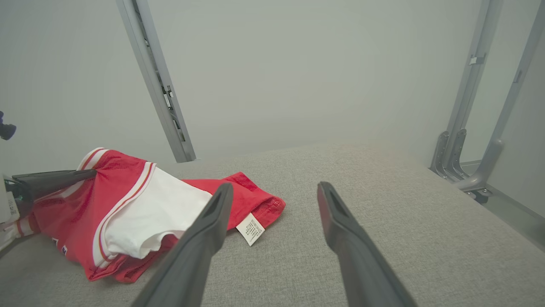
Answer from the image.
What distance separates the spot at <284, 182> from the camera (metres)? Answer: 0.347 m.
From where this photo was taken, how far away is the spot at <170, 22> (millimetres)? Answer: 572 mm.
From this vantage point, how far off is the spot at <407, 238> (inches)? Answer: 9.0 in.
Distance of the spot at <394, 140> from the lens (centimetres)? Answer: 77.8 cm.
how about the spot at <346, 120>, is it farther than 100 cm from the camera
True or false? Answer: False.
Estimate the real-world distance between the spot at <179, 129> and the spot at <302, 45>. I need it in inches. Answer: 19.2 in.
